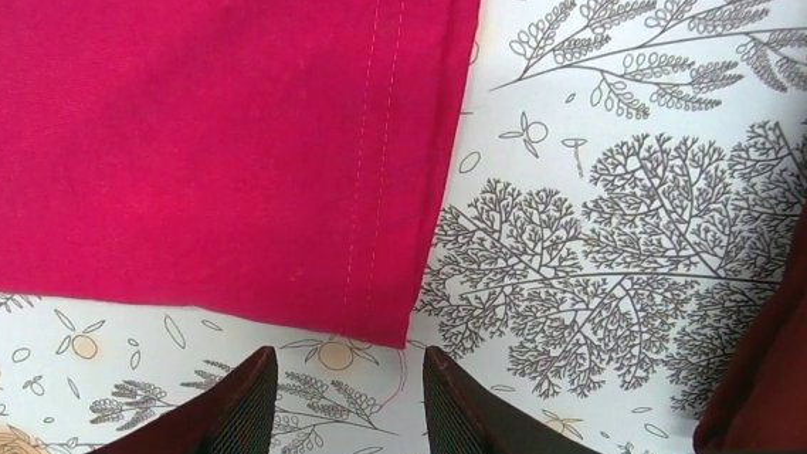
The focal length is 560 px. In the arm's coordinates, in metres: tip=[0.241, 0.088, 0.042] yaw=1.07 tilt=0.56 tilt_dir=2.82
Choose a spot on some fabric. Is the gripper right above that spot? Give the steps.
Fabric: at (213, 126)
Spot straight below the gripper: (360, 320)
Gap right in the image: about -0.043 m
Gap up in the image: about 0.058 m
Image right, in the arm's axes = (cos(yaw), sin(yaw)) = (cos(1.07), sin(1.07)) = (0.480, 0.877)
Image up, in the arm's axes = (-sin(yaw), cos(yaw)) = (-0.877, 0.480)
Move = gap right * image right + gap up * image up = -0.043 * (0.480, 0.877) + 0.058 * (-0.877, 0.480) = (-0.072, -0.010) m
Target = tip + move = (0.241, 0.088) + (-0.072, -0.010) = (0.169, 0.078) m
Distance to move = sqrt((-0.072)^2 + (-0.010)^2) = 0.073 m
Lined up (within 0.02 m)? 0.073 >= 0.02, so no
